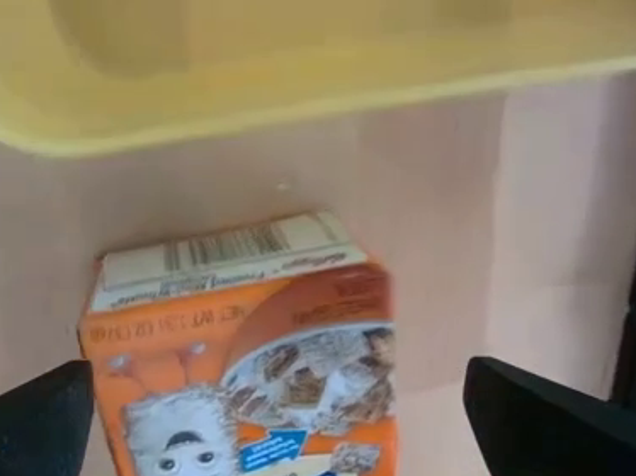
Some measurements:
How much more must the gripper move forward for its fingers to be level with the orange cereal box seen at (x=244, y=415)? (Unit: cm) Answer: 2.4 cm.
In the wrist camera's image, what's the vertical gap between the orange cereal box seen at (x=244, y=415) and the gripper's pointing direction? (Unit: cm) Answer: 2.1 cm down.
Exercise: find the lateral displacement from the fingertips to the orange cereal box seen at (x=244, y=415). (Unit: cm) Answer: 0.9 cm left.
